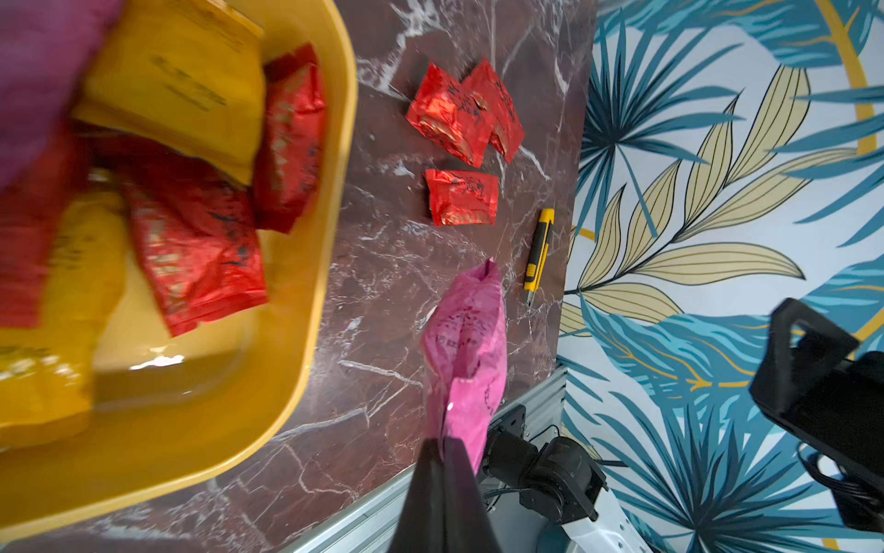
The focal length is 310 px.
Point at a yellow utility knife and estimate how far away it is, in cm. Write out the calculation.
Location: (544, 223)
Edges: (528, 305), (547, 208)
Span in pixels = √((547 − 528)² + (305 − 208)²) = 99 px
Real span ≈ 15.3 cm
Distance from the camera = focal length × real span / span in pixels = 310 × 15.3 / 99 = 47.9 cm
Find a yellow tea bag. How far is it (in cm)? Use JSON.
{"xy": [173, 83], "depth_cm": 12.7}
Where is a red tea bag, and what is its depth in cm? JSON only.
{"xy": [462, 191], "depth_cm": 32.8}
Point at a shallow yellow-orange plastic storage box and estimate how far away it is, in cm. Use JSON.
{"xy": [194, 398], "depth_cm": 18.5}
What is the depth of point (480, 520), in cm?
6.3
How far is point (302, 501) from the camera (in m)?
0.263
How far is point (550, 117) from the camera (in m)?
0.507
